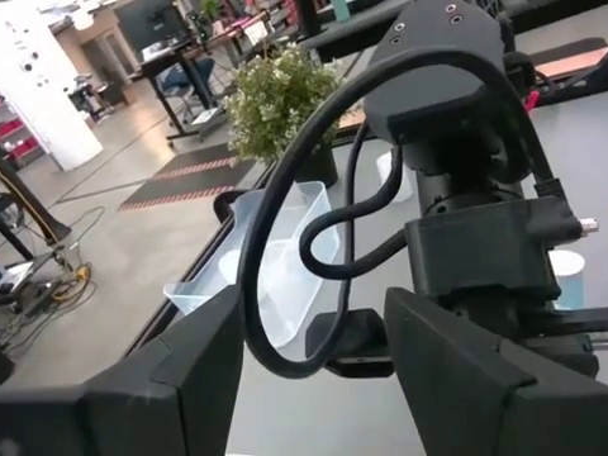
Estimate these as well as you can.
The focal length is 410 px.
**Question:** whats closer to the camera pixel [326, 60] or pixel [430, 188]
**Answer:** Pixel [430, 188].

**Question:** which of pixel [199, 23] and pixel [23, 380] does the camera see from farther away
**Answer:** Pixel [199, 23].

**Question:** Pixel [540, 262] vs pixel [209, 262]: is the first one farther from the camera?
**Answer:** No.

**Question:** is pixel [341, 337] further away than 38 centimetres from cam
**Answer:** No.

